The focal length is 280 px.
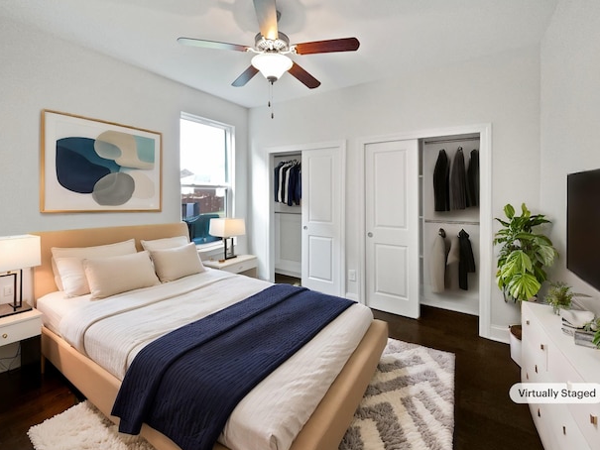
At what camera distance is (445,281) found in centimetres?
331

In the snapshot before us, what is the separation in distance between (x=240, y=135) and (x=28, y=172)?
2458 mm

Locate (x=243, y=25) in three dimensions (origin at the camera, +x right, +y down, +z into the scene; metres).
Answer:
(-0.44, -1.58, 2.22)

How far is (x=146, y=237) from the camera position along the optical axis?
119 inches

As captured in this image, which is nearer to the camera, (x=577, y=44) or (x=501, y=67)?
(x=577, y=44)

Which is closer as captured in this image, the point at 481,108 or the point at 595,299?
the point at 595,299

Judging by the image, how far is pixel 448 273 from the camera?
3.28 meters

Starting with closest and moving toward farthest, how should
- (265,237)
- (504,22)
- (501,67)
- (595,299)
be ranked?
(595,299) < (504,22) < (501,67) < (265,237)

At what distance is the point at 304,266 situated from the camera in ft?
13.2

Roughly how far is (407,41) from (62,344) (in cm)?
356

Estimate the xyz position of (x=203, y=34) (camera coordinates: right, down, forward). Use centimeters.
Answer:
(-80, -160, 236)

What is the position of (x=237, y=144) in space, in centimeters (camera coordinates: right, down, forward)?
(-91, -119, 415)

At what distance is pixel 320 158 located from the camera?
12.2 ft

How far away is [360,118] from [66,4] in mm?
2769

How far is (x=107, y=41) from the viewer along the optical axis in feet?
8.15

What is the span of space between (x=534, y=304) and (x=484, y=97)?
2.00m

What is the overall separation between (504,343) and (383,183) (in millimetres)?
1988

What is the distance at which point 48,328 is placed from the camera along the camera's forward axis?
2191 mm

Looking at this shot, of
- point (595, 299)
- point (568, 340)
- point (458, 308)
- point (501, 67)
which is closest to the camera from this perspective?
point (568, 340)

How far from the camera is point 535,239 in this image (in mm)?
2189

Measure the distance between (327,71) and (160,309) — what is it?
9.14 feet

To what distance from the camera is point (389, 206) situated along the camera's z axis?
3295 millimetres

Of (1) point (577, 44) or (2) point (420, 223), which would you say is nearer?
(1) point (577, 44)
